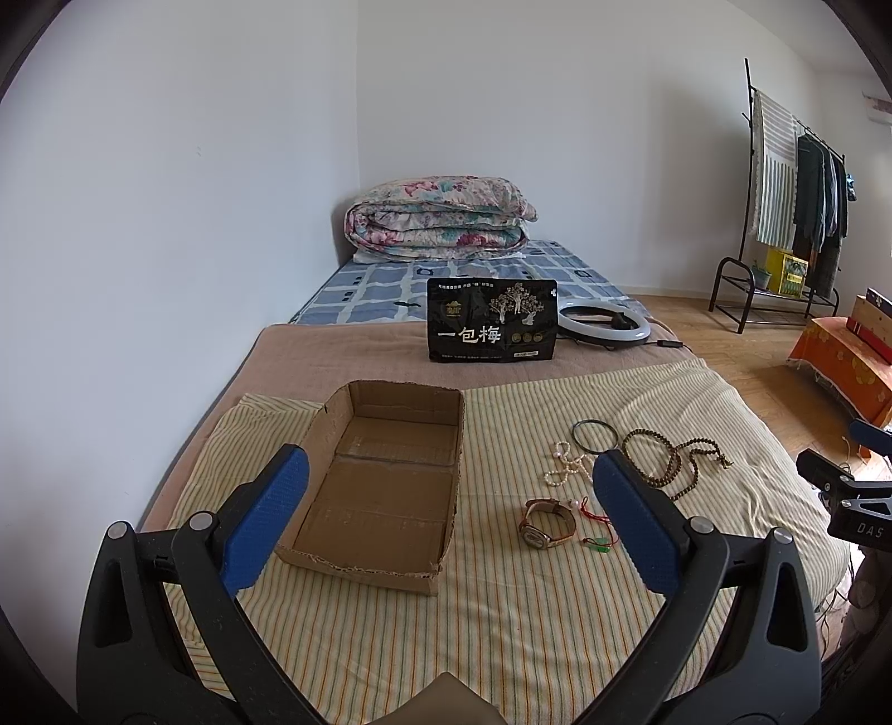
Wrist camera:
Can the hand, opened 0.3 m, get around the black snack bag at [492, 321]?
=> Yes.
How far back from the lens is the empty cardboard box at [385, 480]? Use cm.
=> 38.5 cm.
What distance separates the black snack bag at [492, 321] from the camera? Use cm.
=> 61.0 cm.
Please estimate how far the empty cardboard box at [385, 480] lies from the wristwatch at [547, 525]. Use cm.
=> 19.4 cm.
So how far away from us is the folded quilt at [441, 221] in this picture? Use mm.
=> 1258 mm.
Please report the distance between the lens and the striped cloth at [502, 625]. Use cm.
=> 23.4 cm.
